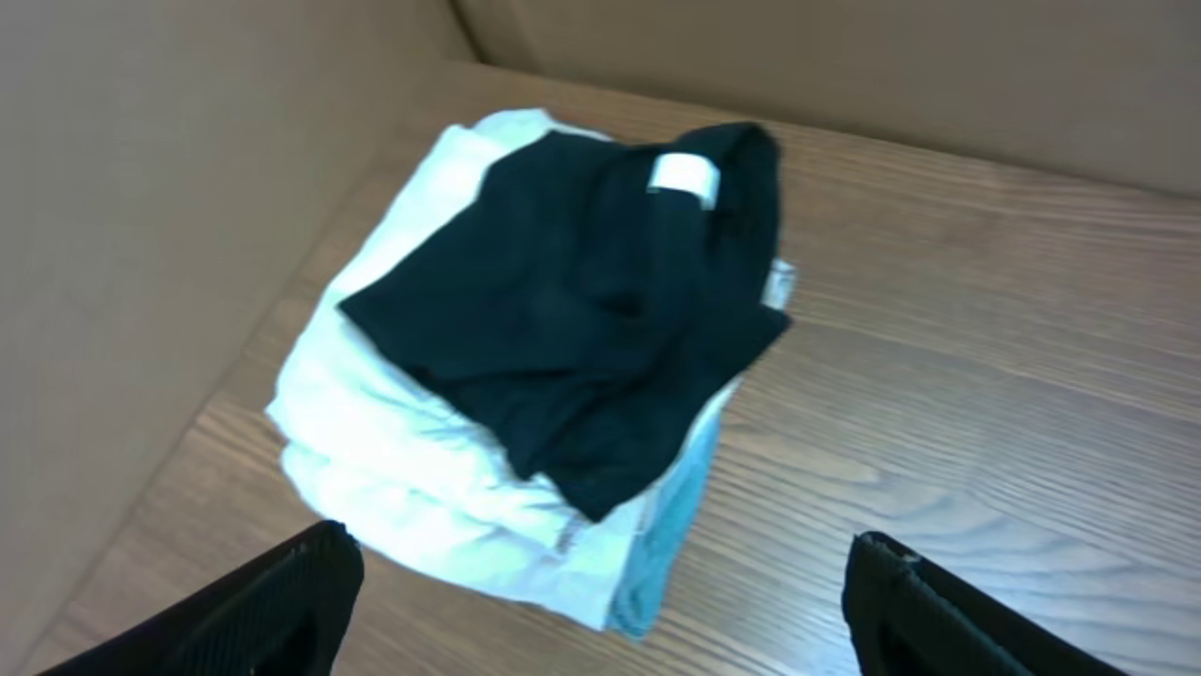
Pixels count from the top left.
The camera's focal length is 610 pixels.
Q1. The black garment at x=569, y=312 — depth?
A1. 26.4 centimeters

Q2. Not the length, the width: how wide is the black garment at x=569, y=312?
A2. 22.4 centimeters

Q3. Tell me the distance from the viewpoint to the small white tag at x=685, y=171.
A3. 30.8 centimeters

